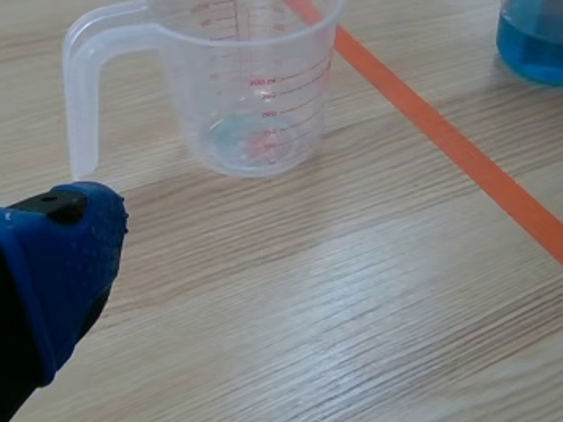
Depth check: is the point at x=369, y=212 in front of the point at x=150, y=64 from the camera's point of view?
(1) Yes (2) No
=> (1) Yes
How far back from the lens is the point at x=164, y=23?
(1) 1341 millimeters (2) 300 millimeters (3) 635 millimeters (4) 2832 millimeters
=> (2) 300 millimeters
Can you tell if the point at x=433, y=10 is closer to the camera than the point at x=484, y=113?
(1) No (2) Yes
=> (1) No
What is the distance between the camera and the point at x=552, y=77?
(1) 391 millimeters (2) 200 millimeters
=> (1) 391 millimeters
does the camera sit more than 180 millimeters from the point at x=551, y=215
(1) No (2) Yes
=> (2) Yes
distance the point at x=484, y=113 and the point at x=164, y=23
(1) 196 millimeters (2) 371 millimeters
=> (1) 196 millimeters
